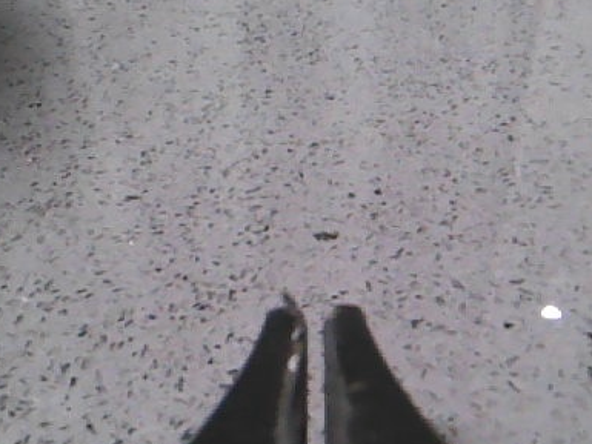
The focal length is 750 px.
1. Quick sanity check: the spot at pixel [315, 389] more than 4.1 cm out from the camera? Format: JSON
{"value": true}
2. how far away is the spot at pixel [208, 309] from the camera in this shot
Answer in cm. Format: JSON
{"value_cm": 17.6}
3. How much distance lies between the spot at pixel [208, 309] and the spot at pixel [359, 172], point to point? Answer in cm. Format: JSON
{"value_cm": 6.3}
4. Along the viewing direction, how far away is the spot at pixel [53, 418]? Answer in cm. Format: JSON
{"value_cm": 15.5}
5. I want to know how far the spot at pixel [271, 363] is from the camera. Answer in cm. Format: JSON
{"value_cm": 9.5}
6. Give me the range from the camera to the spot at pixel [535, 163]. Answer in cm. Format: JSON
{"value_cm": 21.4}
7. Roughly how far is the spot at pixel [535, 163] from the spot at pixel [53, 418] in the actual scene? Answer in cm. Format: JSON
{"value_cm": 14.2}
